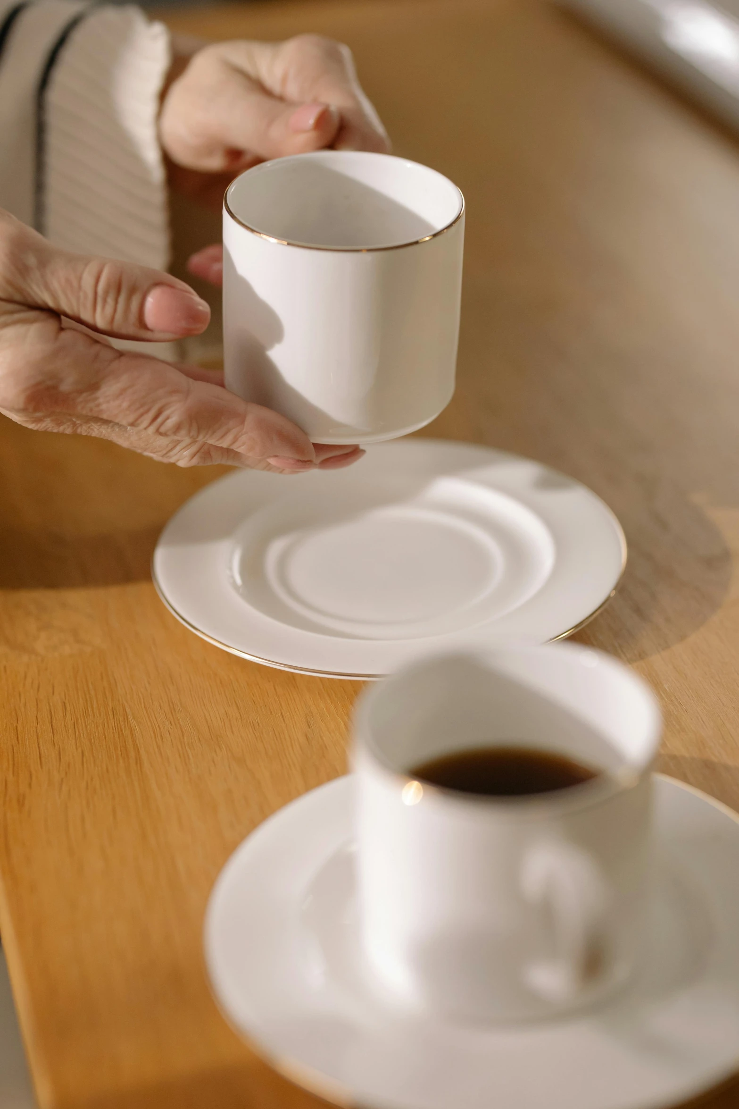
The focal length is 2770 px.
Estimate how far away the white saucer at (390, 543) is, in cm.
89.5
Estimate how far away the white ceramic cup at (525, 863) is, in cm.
71.6
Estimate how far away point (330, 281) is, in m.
0.84
